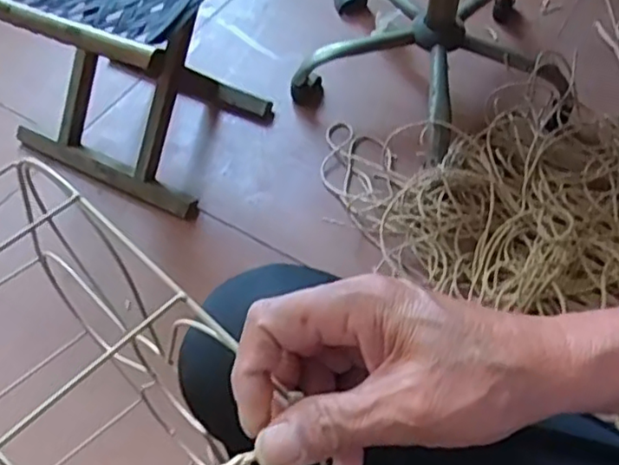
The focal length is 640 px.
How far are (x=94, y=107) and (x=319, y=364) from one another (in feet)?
2.837

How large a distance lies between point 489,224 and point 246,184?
1.237 feet

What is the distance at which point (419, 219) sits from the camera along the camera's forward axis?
2.986ft

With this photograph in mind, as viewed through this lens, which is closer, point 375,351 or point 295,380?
point 375,351

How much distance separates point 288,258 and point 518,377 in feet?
2.213

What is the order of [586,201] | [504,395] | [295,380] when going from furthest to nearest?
[586,201] > [295,380] > [504,395]

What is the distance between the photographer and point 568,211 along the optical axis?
92.7cm

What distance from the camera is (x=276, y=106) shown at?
1084 millimetres

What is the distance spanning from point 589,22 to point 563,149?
356mm

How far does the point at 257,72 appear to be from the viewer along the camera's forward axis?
3.727 feet

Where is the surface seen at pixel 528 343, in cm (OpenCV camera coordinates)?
(9.6, 4.8, 27.7)

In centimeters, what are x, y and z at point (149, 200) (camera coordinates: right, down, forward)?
(-23.2, -4.7, 96.2)

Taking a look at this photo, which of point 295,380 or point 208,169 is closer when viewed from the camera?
point 295,380

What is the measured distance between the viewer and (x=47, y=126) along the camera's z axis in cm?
107.1

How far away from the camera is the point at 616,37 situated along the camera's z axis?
117.3 cm

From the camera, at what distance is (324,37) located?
123.9 centimetres

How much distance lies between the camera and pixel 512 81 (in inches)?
40.57

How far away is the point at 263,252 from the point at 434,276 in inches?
9.80

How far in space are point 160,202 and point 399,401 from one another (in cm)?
75.3

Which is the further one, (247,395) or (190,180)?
(190,180)

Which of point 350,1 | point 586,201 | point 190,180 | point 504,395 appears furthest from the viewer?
point 350,1

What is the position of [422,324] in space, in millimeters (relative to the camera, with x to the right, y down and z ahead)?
(49, 39, 276)

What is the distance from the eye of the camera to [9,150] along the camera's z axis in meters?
1.026
